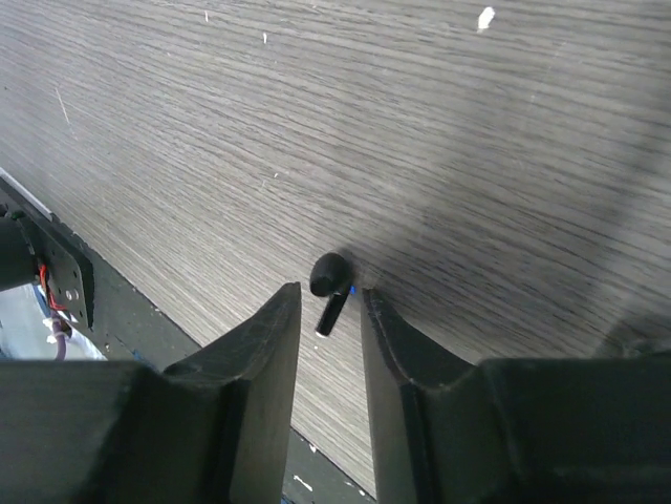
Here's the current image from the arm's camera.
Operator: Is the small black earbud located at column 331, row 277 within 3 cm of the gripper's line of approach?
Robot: Yep
